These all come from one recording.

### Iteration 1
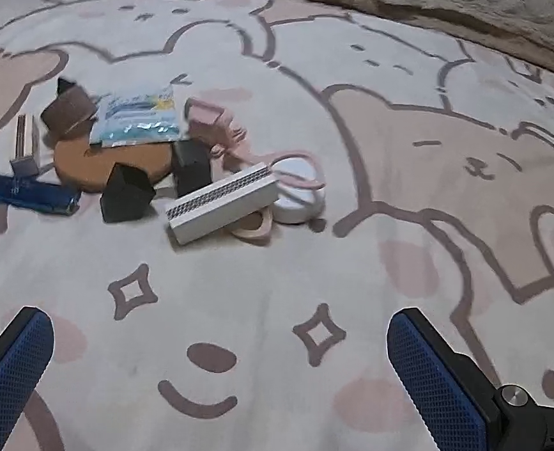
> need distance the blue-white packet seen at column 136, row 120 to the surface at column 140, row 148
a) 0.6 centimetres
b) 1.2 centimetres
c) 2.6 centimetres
c
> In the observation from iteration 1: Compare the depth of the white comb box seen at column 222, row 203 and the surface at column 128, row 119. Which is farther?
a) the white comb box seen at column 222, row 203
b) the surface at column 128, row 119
b
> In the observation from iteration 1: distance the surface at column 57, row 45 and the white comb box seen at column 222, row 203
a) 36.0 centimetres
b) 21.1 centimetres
a

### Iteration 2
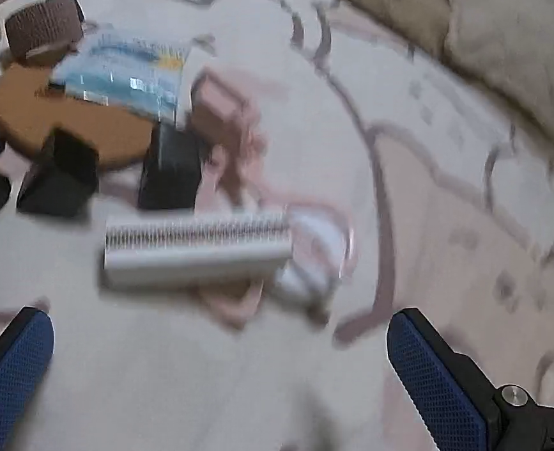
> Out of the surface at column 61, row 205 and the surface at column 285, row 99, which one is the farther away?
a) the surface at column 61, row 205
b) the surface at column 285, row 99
b
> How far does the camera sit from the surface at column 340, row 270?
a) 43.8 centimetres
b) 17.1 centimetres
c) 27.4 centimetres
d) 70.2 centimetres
b

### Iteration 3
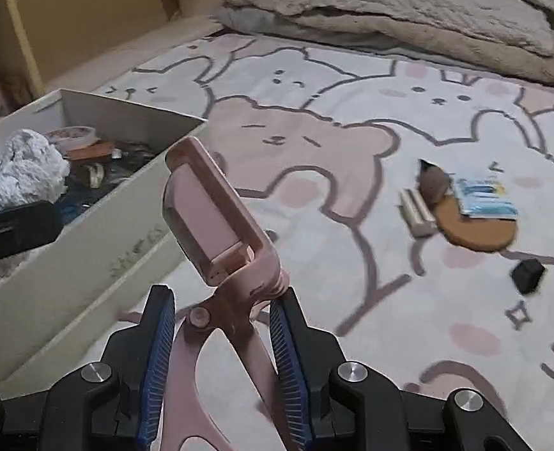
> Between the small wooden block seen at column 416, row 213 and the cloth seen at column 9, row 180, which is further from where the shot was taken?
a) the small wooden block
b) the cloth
a
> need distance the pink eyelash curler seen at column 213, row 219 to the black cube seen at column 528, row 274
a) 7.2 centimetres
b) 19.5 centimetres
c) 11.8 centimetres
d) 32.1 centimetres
d
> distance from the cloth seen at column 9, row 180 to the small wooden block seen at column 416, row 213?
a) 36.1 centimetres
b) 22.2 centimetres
a
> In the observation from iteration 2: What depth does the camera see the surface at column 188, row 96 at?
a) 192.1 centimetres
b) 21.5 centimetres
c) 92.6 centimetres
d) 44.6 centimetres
b
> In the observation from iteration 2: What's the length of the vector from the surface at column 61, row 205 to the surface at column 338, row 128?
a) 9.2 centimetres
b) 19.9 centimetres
b
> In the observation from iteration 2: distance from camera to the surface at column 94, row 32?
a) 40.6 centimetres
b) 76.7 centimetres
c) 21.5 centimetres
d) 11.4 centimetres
c
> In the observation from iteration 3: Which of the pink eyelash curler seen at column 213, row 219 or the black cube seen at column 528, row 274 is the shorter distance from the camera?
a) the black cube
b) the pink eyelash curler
b
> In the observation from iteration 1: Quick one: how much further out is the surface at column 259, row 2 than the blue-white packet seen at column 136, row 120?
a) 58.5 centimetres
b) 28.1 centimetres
b
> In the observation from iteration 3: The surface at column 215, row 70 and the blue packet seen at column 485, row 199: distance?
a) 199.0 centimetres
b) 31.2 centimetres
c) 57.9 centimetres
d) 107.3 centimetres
c
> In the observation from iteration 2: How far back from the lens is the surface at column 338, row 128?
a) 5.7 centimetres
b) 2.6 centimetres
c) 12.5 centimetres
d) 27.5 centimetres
d
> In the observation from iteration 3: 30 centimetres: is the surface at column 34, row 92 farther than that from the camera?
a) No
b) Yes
b
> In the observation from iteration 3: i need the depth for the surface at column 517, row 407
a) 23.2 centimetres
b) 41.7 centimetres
a
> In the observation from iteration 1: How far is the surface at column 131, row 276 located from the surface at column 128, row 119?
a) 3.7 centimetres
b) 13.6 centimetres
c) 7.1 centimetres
b
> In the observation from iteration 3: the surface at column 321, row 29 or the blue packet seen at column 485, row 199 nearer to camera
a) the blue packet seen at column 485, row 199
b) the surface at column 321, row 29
a
